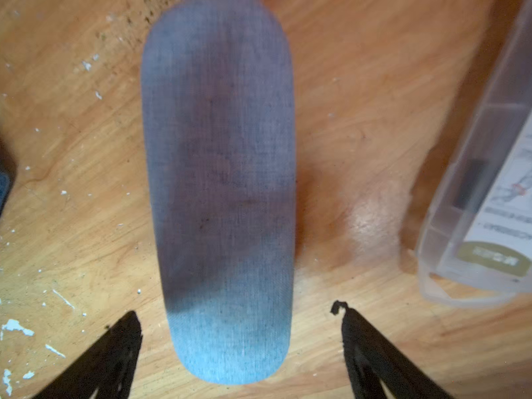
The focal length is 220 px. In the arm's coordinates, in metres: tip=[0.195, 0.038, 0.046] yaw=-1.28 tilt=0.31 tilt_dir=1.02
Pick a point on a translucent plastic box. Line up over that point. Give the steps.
Translucent plastic box: pixel (493, 236)
Where the gripper would land: (239, 317)
Error right in the image ≈ 0.096 m
Error up in the image ≈ 0.036 m
Image right, in the arm's axes = (cos(yaw), sin(yaw)) = (cos(-1.28), sin(-1.28)) = (0.287, -0.958)
Image up, in the arm's axes = (-sin(yaw), cos(yaw)) = (0.958, 0.287)
Move = error right × image right + error up × image up = 0.096 × (0.287, -0.958) + 0.036 × (0.958, 0.287) = (0.062, -0.082) m
New position = tip + move = (0.195, 0.038) + (0.062, -0.082) = (0.257, -0.044) m
Length of the move = √(0.062² + (-0.082)²) = 0.103 m
Lined up already (within 0.02 m)? 0.103 ≥ 0.02, so no
